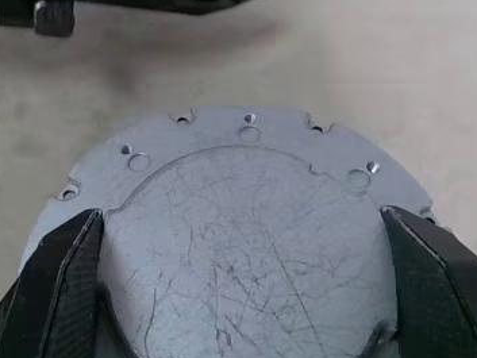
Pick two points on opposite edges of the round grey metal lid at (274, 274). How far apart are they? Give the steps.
Physical size ≈ 6.8 cm
Opposite edges: (111, 139), (366, 350)
Size in pixels = sqrt((366 - 111)^2 + (350 - 139)^2) = 331 px
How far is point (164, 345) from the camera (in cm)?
9.1
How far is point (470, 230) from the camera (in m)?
0.159
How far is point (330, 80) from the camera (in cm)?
21.5
